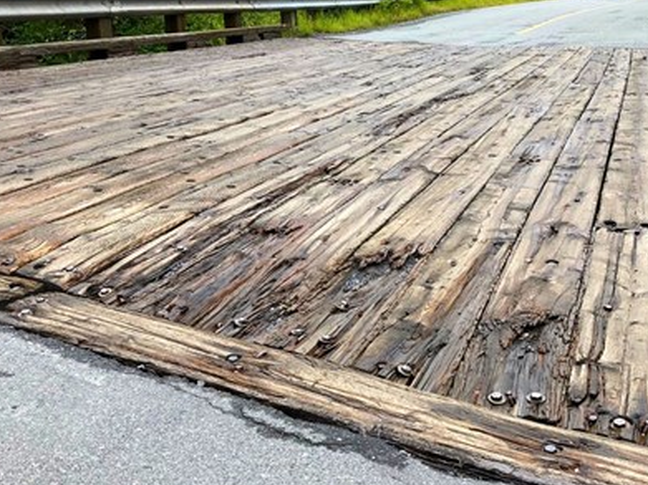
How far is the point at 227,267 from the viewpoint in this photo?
6.64 ft

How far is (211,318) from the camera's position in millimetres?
1731

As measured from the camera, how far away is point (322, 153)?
11.0 ft

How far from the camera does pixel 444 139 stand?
3.63 meters

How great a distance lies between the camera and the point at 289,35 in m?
11.1

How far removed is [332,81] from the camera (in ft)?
19.0

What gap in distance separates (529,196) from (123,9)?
5.80m

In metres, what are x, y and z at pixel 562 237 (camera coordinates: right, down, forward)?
(0.68, -0.01, 2.19)

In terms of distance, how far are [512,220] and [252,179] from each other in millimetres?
1013

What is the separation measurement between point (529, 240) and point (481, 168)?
906 millimetres

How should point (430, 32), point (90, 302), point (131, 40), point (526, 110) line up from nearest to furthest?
point (90, 302)
point (526, 110)
point (131, 40)
point (430, 32)

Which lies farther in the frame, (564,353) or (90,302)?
(90,302)

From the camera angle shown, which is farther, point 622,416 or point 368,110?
point 368,110

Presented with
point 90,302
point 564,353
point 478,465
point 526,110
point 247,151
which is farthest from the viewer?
point 526,110

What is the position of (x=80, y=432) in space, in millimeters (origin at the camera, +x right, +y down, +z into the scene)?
(-404, 316, 1318)

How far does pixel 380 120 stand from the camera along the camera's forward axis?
13.7 ft

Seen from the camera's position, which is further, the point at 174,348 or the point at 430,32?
the point at 430,32

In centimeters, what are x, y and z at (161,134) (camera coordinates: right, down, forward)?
(-77, -51, 374)

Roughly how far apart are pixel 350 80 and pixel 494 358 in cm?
460

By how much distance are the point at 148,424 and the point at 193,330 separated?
35 centimetres

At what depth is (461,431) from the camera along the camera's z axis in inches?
50.0

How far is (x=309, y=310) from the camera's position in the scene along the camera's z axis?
1.77 meters

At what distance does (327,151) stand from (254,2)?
23.0 ft
